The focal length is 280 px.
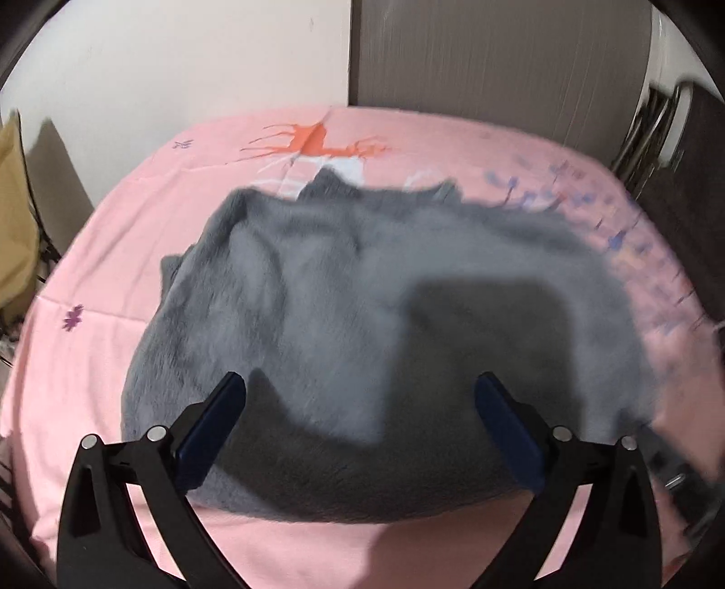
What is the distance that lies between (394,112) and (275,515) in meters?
0.616

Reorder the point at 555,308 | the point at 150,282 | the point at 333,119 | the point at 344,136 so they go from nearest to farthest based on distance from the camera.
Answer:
the point at 555,308
the point at 150,282
the point at 344,136
the point at 333,119

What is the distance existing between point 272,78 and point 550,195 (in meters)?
0.570

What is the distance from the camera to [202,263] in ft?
0.498

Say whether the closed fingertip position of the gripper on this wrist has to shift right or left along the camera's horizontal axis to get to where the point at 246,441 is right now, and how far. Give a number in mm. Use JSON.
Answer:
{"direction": "left", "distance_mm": 49}

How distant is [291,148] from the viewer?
1.145ft

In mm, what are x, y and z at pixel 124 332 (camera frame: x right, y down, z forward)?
(-193, 28, 167)

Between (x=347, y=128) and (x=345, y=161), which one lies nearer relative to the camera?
(x=345, y=161)

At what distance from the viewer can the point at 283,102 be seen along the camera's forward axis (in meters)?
0.482

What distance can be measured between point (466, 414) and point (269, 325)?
10.6 centimetres

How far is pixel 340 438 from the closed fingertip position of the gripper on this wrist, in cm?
3.4

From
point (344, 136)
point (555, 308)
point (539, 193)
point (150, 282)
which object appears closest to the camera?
point (555, 308)

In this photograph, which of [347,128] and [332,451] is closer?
[332,451]

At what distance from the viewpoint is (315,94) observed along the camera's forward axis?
47.2 centimetres

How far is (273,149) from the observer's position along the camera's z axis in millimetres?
352

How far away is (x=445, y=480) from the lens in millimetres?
95

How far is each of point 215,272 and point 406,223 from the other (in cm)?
13.3

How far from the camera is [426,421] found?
4.38 inches

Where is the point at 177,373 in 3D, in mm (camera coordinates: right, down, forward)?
(-94, 39, 118)

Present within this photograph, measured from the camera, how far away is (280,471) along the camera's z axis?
0.317 feet

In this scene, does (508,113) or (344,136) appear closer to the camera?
(344,136)

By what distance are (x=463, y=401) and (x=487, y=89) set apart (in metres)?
0.658

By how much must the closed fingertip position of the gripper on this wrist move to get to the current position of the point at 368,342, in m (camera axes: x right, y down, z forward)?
(0.004, -0.013, 0.006)

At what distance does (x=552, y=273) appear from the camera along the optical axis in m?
0.169

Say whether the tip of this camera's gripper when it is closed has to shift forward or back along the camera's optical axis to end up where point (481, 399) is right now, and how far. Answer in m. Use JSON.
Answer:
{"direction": "back", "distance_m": 0.032}

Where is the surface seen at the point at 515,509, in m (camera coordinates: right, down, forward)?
(0.081, 0.110, 0.096)

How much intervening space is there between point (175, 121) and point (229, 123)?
21.5cm
